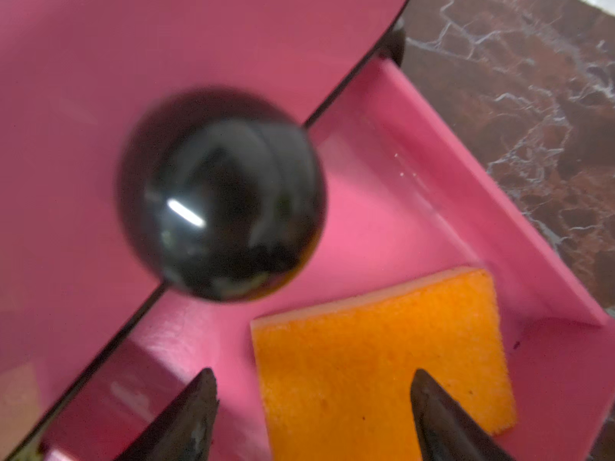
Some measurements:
How far is the orange sponge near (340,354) from where the picture was taken? I need it in centimeters. Format: JSON
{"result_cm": 10.9}

Need the left-right offset of the orange sponge wrt the fingertips. I need it in centimeters. Format: JSON Use signs: + is right.
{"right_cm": 1.2}

